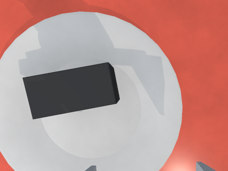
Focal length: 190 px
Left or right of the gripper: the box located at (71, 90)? left
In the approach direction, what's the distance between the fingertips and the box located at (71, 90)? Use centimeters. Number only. 1.8
